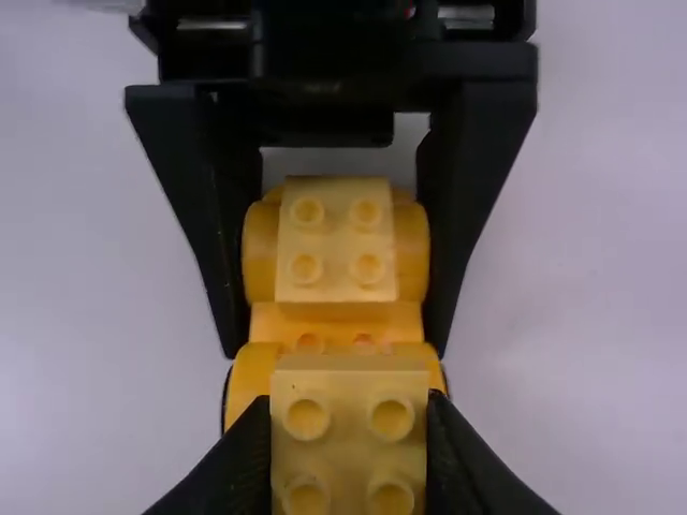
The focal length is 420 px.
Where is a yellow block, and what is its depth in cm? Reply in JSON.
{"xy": [335, 236], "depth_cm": 11.3}
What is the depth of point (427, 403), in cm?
8.6
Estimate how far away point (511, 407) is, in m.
0.133
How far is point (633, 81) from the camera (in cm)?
19.5
